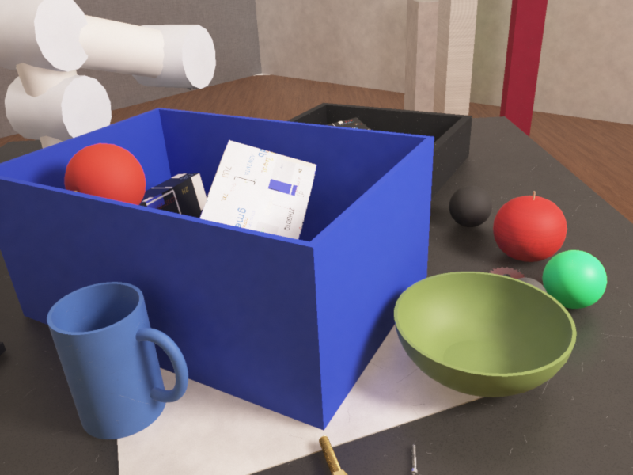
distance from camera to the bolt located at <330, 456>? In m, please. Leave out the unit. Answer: 0.413
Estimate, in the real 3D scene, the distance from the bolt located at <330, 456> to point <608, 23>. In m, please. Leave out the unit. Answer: 3.308
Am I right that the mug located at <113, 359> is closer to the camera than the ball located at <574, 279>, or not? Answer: yes
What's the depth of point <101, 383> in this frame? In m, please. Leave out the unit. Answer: 0.423
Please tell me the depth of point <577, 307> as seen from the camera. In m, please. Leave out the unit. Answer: 0.563
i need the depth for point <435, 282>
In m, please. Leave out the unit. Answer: 0.546
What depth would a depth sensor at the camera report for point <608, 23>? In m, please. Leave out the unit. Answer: 2.993
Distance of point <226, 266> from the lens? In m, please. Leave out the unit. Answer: 0.418
